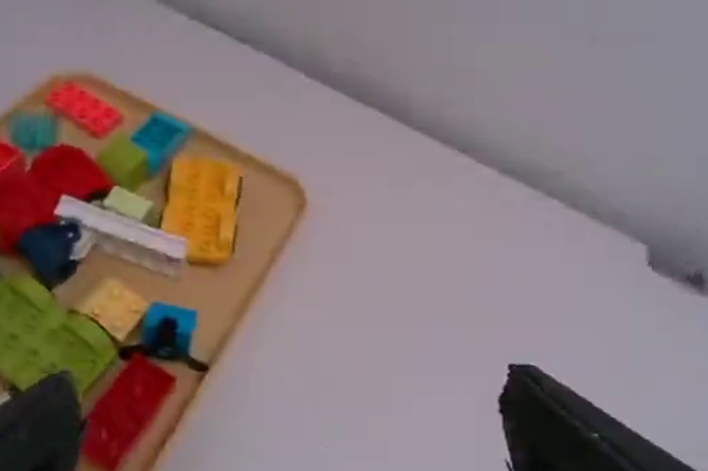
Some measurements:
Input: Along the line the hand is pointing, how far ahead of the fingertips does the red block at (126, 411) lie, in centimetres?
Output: Approx. 16.4 cm.
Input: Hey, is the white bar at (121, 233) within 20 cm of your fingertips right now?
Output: No.
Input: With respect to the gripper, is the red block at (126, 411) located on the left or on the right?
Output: Left.
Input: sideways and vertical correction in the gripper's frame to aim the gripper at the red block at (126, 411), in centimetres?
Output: Left 10.0 cm, then down 18.2 cm.
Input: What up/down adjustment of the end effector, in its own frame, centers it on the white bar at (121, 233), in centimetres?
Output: Down 11.2 cm.
